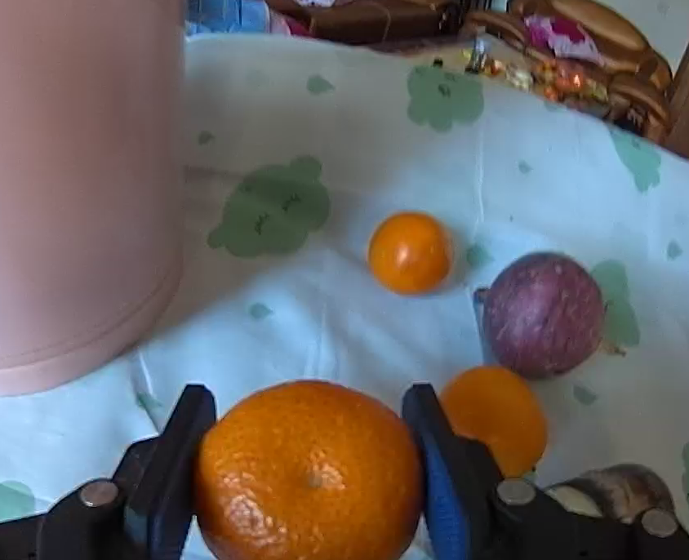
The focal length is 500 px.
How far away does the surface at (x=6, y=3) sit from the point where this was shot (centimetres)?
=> Close to 7.8 centimetres.
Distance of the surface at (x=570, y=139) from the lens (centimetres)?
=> It's roughly 26.4 centimetres from the lens.
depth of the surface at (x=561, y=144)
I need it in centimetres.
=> Roughly 26.2 centimetres from the viewpoint.
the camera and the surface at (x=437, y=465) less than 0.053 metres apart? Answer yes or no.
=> no
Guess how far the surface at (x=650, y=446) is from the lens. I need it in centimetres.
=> It's 18.1 centimetres away.
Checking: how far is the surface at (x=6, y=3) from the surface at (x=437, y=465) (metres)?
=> Roughly 0.130 metres.
